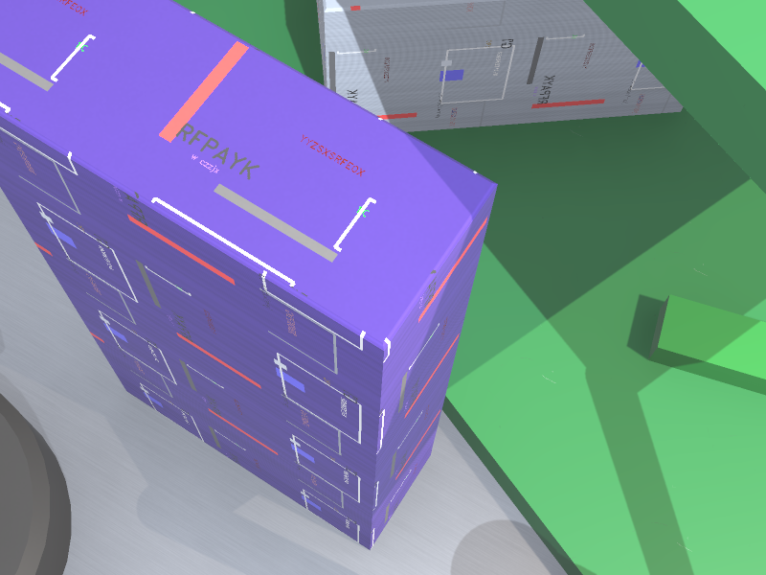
The straight-line distance between the surface at (606, 443) and the box at pixel (243, 243) is 0.200m.
Of the surface at (315, 63) and the box at pixel (243, 243), the camera is closer to the box at pixel (243, 243).
The depth of the surface at (249, 309) is 0.207m.
The picture puts the surface at (87, 392) at a depth of 0.374m.
Comparing the surface at (759, 125) and the surface at (71, 238), the smaller distance from the camera belongs to the surface at (759, 125).
